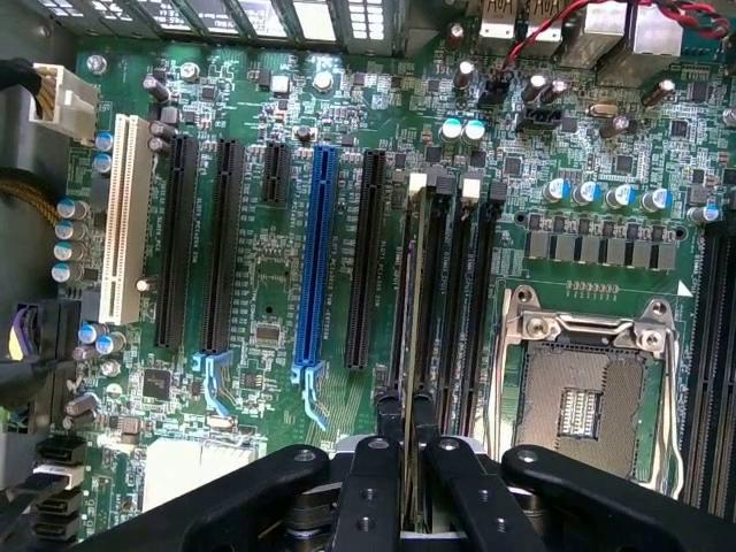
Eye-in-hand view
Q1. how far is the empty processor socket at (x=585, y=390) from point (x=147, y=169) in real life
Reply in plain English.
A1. approx 20.9 centimeters

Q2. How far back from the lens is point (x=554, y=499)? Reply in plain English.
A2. It's 9.3 centimeters away.

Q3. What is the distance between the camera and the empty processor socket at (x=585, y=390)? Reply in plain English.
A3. Approximately 18.9 centimeters.

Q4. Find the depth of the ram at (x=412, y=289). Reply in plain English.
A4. Depth: 19.1 centimeters.

